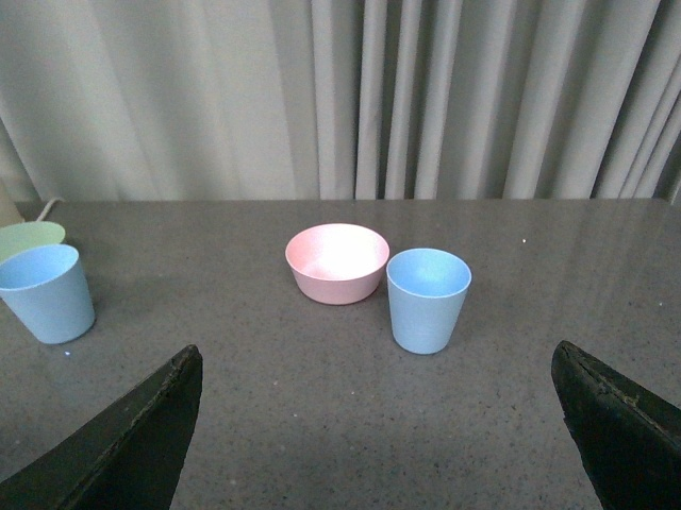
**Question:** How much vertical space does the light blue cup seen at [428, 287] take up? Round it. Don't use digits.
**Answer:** Eight centimetres.

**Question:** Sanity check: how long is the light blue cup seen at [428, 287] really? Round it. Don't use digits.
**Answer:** Ten centimetres.

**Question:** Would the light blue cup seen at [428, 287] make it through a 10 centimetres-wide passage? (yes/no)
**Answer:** Yes.

